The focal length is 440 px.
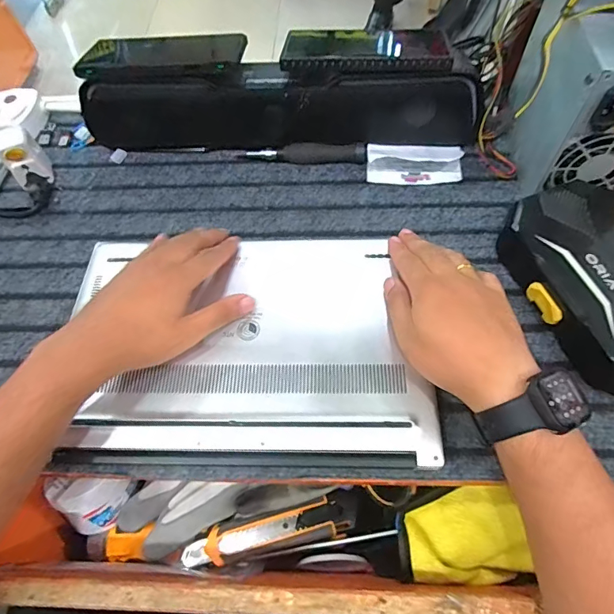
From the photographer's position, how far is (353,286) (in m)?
0.401

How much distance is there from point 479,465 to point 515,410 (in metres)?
0.081

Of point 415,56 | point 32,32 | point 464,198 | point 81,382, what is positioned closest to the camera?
point 81,382

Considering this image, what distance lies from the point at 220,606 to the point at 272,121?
44.0 centimetres

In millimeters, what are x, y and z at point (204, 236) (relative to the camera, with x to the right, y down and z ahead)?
(-92, -63, 395)

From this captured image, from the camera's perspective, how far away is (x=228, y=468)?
1.127 feet

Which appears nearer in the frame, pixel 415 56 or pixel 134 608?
pixel 134 608

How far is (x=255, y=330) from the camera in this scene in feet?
1.248

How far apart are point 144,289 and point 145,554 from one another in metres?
0.258

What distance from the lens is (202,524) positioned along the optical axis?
1.400 ft

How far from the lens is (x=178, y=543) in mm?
417

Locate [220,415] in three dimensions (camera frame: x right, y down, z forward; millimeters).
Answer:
(-69, 86, 348)

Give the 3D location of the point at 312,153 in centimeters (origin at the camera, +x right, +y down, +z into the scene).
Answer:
(0.7, -17.2, 49.1)

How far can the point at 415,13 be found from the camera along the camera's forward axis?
2040 mm

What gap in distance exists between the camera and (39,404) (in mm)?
286

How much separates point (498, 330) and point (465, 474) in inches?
4.50

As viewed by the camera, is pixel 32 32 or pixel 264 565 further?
pixel 32 32

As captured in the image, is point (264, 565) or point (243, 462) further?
point (264, 565)

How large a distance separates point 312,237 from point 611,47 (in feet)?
0.917

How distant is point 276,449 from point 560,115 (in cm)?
36.2

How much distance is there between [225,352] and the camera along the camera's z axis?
37.1 centimetres

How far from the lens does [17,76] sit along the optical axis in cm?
187.7

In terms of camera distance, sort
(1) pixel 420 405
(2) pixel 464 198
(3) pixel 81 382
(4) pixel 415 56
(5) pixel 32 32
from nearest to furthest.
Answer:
(3) pixel 81 382 < (1) pixel 420 405 < (4) pixel 415 56 < (2) pixel 464 198 < (5) pixel 32 32
